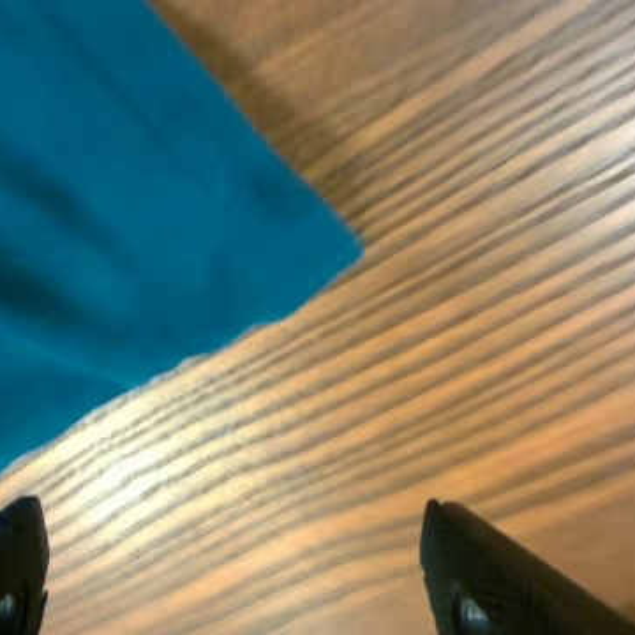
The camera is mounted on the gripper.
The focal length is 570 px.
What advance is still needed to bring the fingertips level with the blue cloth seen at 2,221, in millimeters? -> Close to 65 millimeters.
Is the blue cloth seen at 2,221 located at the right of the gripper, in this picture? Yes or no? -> no
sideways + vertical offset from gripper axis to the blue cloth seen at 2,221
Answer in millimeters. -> You'd move 60 millimeters left and 34 millimeters up.
